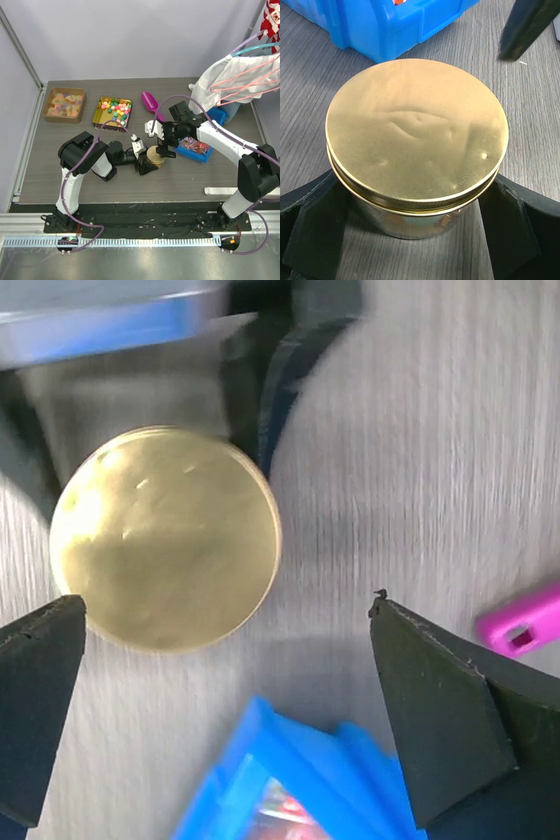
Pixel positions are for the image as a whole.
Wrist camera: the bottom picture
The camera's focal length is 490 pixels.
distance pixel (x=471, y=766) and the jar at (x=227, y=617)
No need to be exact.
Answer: Approximately 0.11 meters
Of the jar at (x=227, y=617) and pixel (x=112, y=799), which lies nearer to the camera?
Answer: The jar at (x=227, y=617)
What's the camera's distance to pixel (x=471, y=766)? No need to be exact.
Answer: Approximately 0.09 meters
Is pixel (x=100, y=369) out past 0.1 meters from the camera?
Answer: Yes
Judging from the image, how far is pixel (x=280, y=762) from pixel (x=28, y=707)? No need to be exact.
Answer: Approximately 0.12 meters
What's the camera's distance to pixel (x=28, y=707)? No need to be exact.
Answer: Approximately 0.11 meters
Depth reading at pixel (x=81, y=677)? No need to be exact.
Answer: Approximately 0.24 meters
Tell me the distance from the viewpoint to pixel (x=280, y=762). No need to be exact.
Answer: Approximately 0.19 meters
